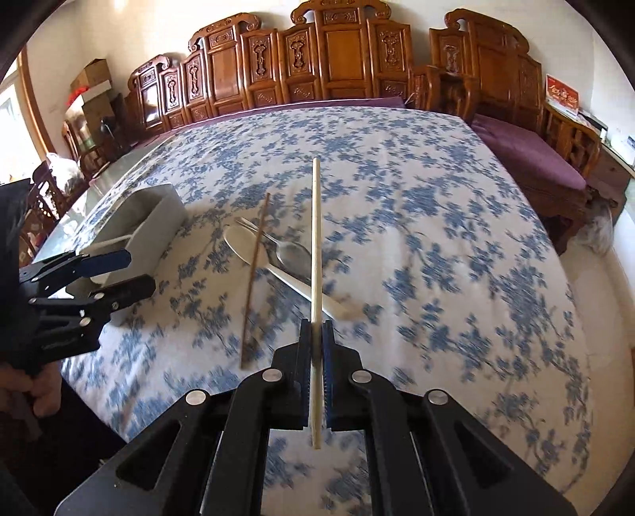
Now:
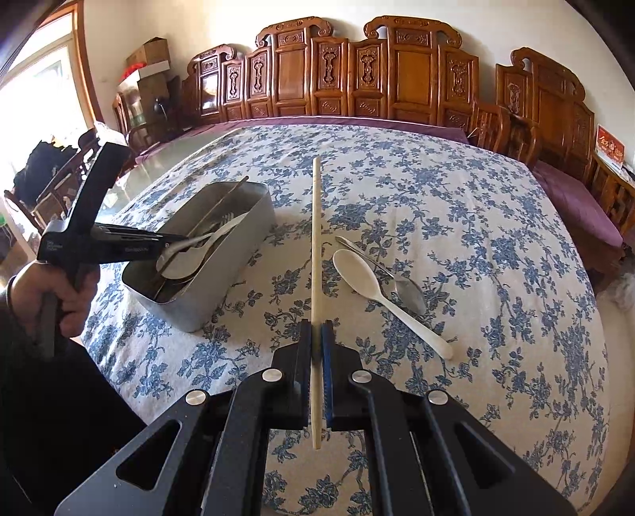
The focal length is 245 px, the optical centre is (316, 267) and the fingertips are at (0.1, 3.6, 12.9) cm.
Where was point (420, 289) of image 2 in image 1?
[309, 251]
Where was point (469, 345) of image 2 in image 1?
[366, 302]
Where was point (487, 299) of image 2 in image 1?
[392, 250]
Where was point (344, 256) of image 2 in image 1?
[236, 233]
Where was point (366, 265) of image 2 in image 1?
[256, 238]
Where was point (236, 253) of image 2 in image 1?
[146, 251]
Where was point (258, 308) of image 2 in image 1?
[166, 295]
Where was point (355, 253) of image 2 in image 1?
[247, 229]
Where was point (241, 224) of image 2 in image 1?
[145, 224]
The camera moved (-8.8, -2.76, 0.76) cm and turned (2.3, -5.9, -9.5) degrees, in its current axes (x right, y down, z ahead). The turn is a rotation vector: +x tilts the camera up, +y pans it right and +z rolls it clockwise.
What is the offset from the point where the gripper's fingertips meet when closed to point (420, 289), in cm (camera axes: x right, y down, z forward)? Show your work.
Same point in image 1: (309, 251)
Lens distortion: too large to triangulate
Estimated depth ~ 23.5 cm
Right of the camera ~ 10.7 cm
Down from the camera ~ 2.2 cm
Offset = (right, down, depth) - fingertips = (10.7, 2.2, 23.5) - (0.1, 3.6, 12.9) = (10.6, -1.4, 10.6) cm
Would closing now pinch that exact spot? no
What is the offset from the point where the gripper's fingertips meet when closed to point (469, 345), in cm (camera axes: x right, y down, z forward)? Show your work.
Same point in image 1: (366, 302)
Lens distortion: too large to triangulate
Estimated depth ~ 19.1 cm
Right of the camera ~ 14.5 cm
Down from the camera ~ 7.4 cm
Offset = (right, down, depth) - fingertips = (14.5, 7.4, 19.1) - (0.1, 3.6, 12.9) = (14.4, 3.8, 6.2) cm
Would closing now pinch that exact spot? no
